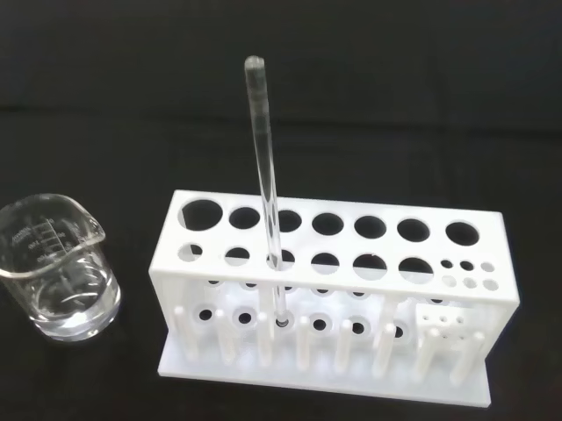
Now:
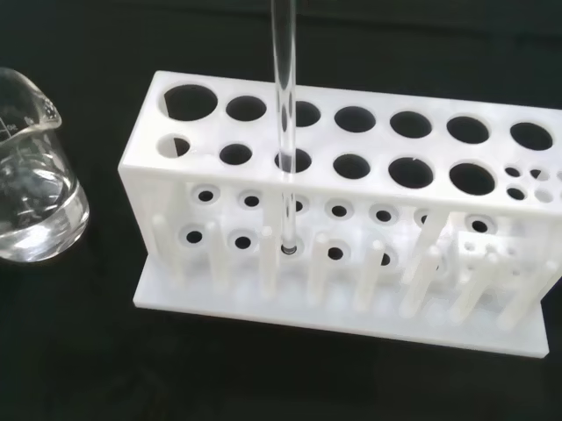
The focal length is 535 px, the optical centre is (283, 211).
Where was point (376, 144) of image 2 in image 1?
[343, 244]
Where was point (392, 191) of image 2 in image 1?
[354, 283]
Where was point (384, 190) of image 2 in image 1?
[348, 282]
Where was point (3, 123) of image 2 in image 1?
[55, 231]
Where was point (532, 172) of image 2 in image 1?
[461, 263]
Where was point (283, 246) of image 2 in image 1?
[277, 320]
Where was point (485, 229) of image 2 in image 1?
[441, 300]
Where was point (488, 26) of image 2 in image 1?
[444, 122]
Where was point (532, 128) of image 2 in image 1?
[464, 226]
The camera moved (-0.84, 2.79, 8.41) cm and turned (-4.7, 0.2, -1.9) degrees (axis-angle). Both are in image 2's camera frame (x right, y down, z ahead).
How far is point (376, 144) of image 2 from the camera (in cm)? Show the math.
Same point in image 1: (343, 244)
Lens distortion: small
Corrected for the turn = (343, 244) rotated by (4.7, -0.2, 1.9) degrees = (341, 202)
Disparity in y = 202 − 144 = 58 px
Pixels from centre = 202 − 211 = -9 px
Depth = (focal length × move down − pixels from centre × move ahead) ÷ disparity = (535 × 2.79 − (-9) × 8.41) ÷ 58 = (1492.65 − (-75.69)) ÷ 58 = 1568.34 ÷ 58 = 27.0 cm
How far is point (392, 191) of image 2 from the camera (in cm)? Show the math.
Same point in image 1: (354, 283)
Lens distortion: small
Corrected for the turn = (354, 283) rotated by (4.7, -0.2, 1.9) degrees = (350, 241)
Disparity in y = 241 − 191 = 50 px
Pixels from centre = 241 − 211 = 30 px
Depth = (focal length × move down − pixels from centre × move ahead) ÷ disparity = (535 × 2.79 − 30 × 8.41) ÷ 50 = (1492.65 − 252.3) ÷ 50 = 1240.35 ÷ 50 = 24.8 cm
